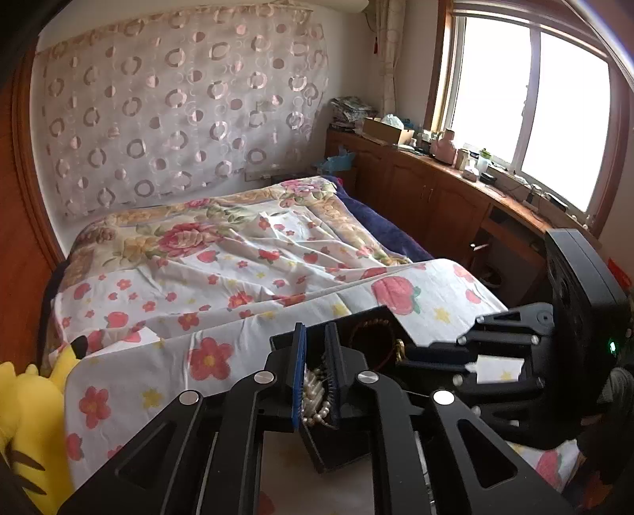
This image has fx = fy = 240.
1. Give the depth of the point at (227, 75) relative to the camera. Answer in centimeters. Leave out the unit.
122.2
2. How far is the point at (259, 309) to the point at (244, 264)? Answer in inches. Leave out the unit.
11.4
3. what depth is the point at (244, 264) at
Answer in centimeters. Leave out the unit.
76.0
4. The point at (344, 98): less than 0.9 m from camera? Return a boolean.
False
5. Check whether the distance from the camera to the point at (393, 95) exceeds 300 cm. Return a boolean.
False
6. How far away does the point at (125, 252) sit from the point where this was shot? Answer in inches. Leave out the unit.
28.2
